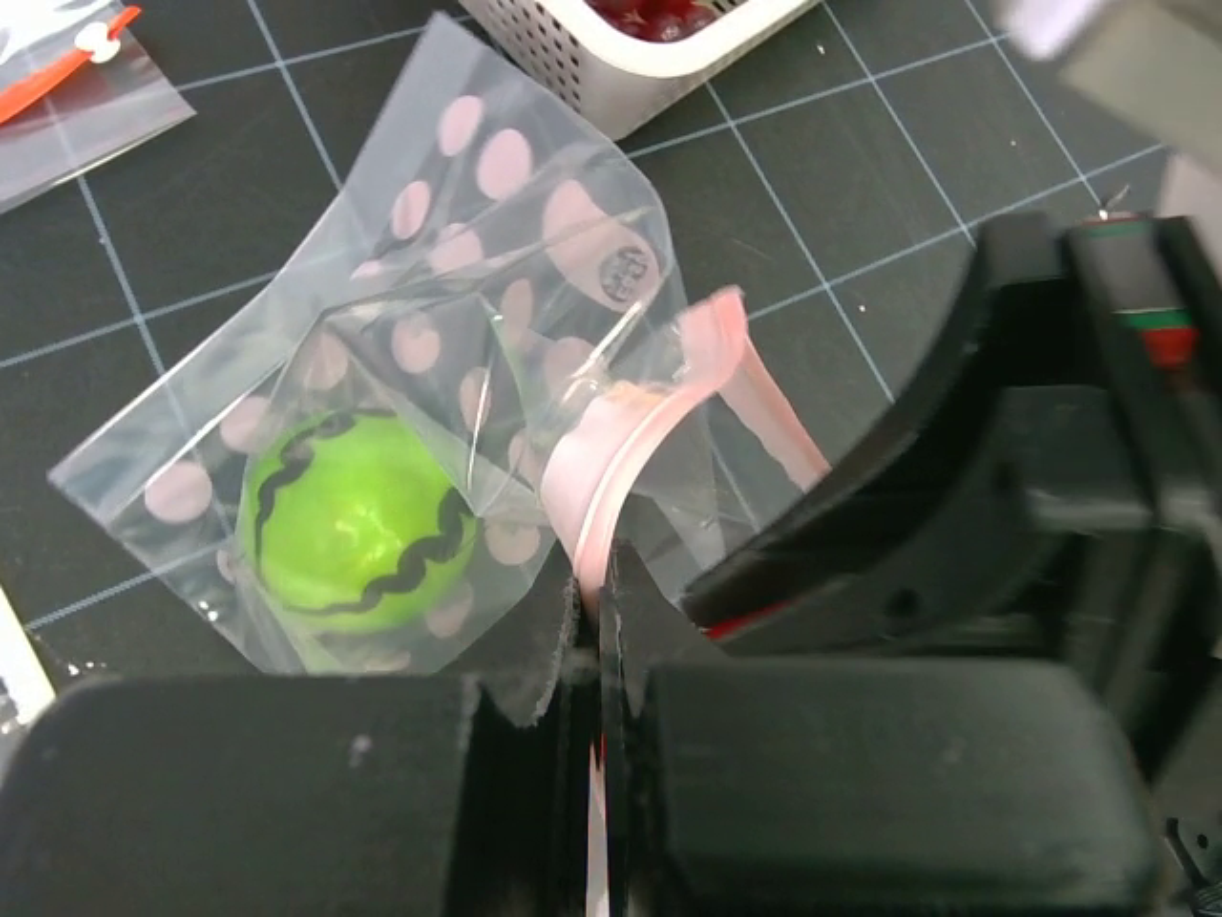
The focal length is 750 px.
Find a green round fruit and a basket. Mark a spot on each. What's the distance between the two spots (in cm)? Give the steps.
Green round fruit: pixel (354, 526), depth ~ 30.9 cm
Basket: pixel (646, 77), depth ~ 29.0 cm
Offset across the image ~ 21.3 cm
Depth offset = 30.9 - 29.0 = 1.9 cm
Distance = sqrt(offset across the image**2 + depth offset**2) = sqrt(21.3**2 + 1.9**2) = 21.4 cm
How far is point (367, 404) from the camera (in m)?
0.338
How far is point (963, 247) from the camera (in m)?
0.430
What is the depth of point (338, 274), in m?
0.350
